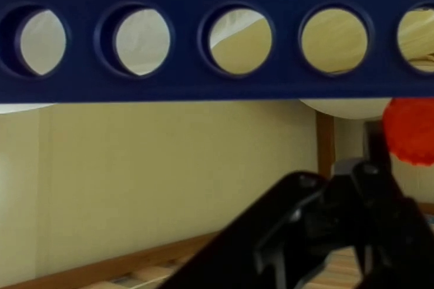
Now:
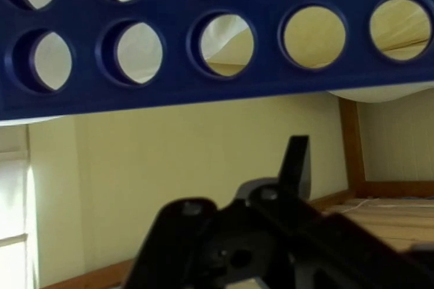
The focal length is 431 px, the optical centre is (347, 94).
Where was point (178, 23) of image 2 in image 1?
[190, 13]
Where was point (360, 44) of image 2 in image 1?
[384, 51]
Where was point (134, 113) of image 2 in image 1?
[103, 112]
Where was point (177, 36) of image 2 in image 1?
[188, 26]
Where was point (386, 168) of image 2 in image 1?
hidden
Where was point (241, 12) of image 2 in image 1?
[260, 6]
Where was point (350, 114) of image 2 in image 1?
[327, 131]
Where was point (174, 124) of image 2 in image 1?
[144, 127]
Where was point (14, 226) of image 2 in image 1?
out of view
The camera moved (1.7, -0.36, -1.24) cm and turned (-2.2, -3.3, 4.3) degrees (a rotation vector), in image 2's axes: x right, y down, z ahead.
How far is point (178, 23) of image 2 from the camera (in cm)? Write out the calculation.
In image 1: (190, 13)
Lens distortion: small
With the camera's turn undone = (190, 13) rotated by (2.2, 3.3, -4.3) degrees = (210, 8)
Parallax in x = 210 − 178 = 32 px
Pixels from centre = 210 − 347 = -137 px
Depth = (focal length × move right − pixels from centre × move ahead) ÷ parallax = (431 × 1.7 − (-137) × (-1.24)) ÷ 32 = (732.7 − 169.88) ÷ 32 = 562.82 ÷ 32 = 17.6 cm
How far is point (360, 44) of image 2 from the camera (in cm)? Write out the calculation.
In image 1: (384, 51)
Lens distortion: small
With the camera's turn undone = (384, 51) rotated by (2.2, 3.3, -4.3) degrees = (405, 30)
Parallax in x = 405 − 360 = 45 px
Pixels from centre = 405 − 347 = 58 px
Depth = (focal length × move right − pixels from centre × move ahead) ÷ parallax = (431 × 1.7 − 58 × (-1.24)) ÷ 45 = (732.7 − (-71.92)) ÷ 45 = 804.62 ÷ 45 = 17.9 cm
